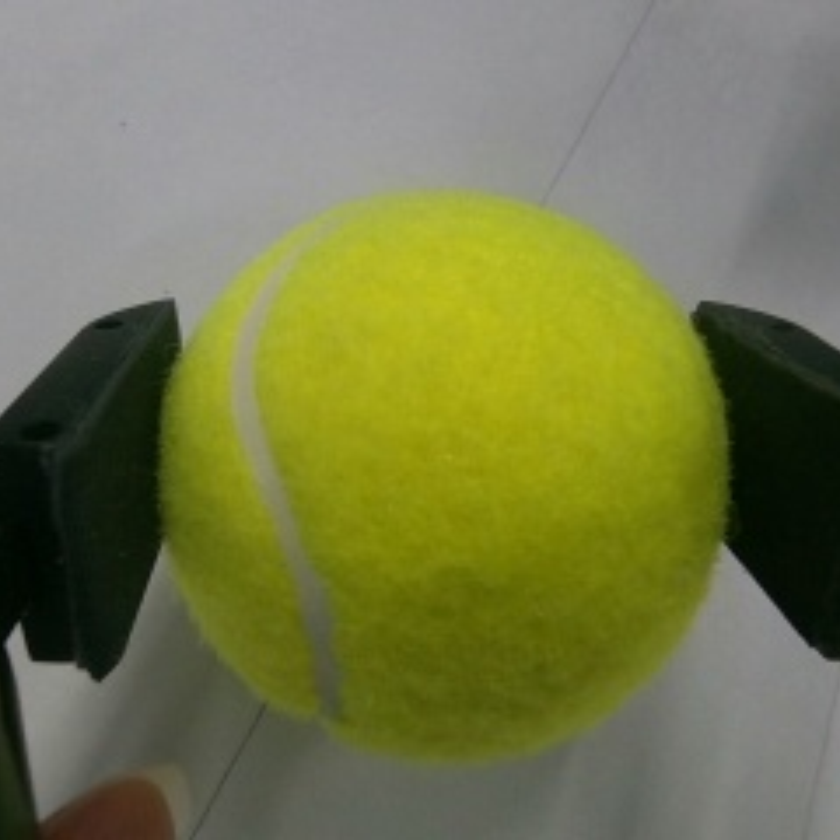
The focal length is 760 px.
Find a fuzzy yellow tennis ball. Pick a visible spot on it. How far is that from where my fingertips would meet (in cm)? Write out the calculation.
Where the fingertips would meet: at (418, 387), depth ≈ 10.8 cm
Fuzzy yellow tennis ball: at (442, 411), depth ≈ 7.6 cm
Forward = object depth - fingertip depth = 7.6 - 10.8 = -3.2 cm
Right of the fingertips ≈ 0.1 cm
Down from the fingertips ≈ 0.4 cm
Total distance = √(forward² + right² + down²) = √((-3.2)² + 0.1² + 0.4²) = 3.2 cm
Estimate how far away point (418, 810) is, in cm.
11.8
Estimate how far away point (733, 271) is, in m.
0.176
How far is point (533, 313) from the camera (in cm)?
8.1
